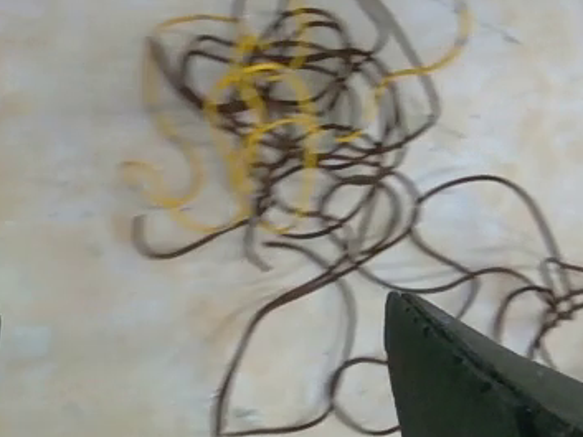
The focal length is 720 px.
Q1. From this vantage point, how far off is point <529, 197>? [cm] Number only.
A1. 28.6

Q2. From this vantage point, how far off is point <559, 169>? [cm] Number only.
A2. 28.7

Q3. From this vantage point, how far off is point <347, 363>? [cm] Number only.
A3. 27.9

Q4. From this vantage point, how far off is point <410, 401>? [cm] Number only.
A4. 13.5

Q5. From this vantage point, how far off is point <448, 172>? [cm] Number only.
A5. 27.8

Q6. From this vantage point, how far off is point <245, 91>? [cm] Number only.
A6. 25.7

